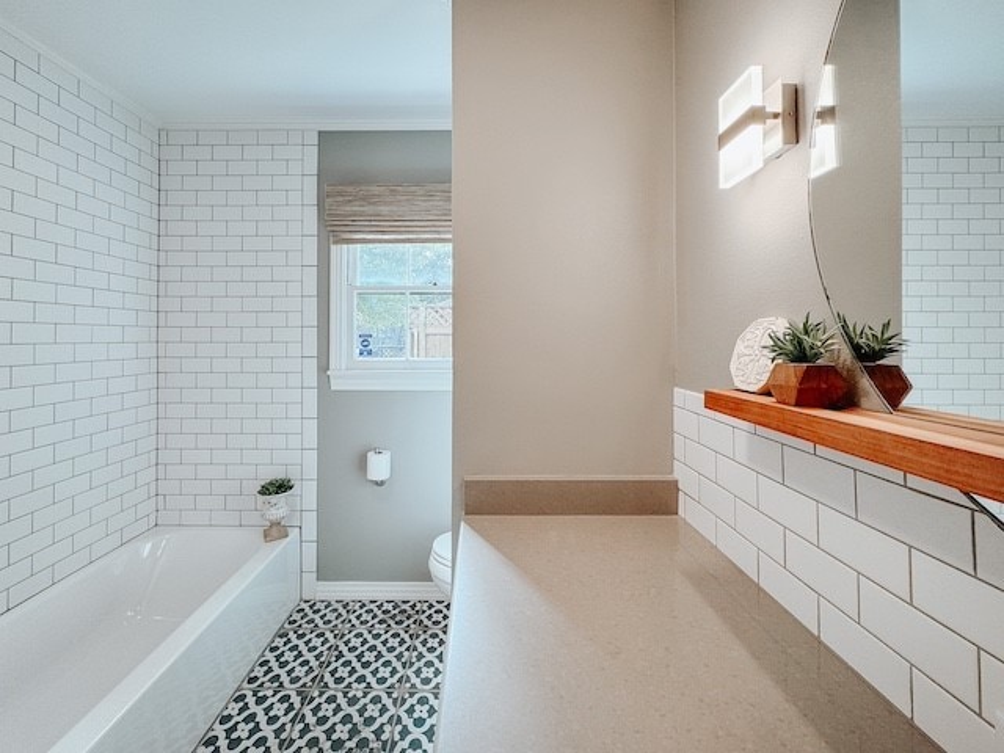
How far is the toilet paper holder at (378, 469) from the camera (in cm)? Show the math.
Edge pixels: (378, 448), (378, 486)
True size ≈ 20.9 cm
Size in the image = 486 − 448 = 38 px
Focal length ≈ 500 px
Distance from the camera = focal length × true size ÷ size in the image = 500 × 20.9 ÷ 38 = 275.0 cm
